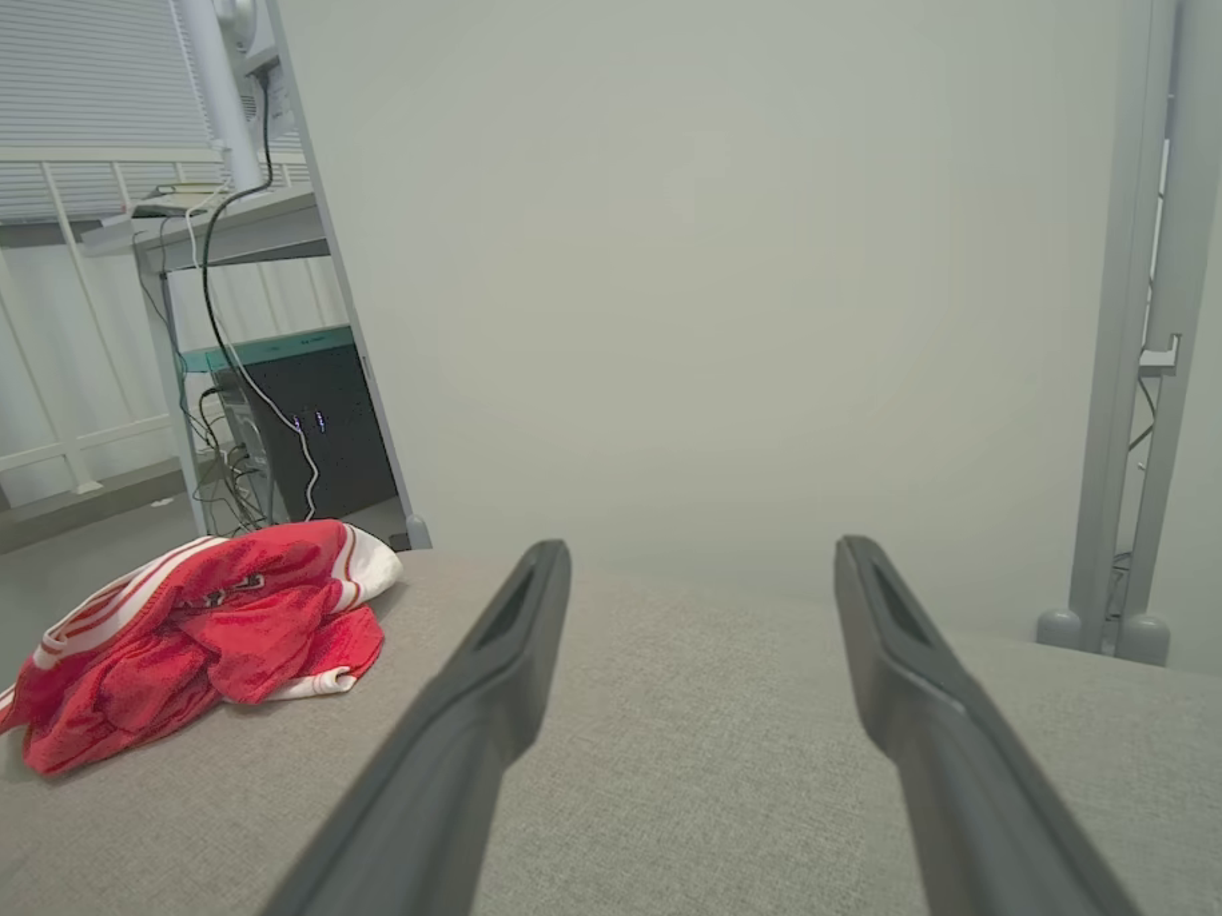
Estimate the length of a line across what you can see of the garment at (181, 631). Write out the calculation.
Physical span: about 9.6 cm
Edge pixels: (159, 557), (205, 712)
Span in the image = sqrt((205 - 159)^2 + (712 - 557)^2) = 162 px
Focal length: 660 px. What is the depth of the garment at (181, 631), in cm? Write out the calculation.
Depth = focal length * physical span / span in the image = 660 * 9.6 / 162 = 39.1 cm
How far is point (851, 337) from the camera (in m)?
0.63
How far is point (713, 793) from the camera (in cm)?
28.4
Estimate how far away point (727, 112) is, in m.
0.62
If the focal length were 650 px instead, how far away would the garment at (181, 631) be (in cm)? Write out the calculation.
Depth = focal length * physical span / span in the image = 650 * 9.6 / 162 = 38.5 cm
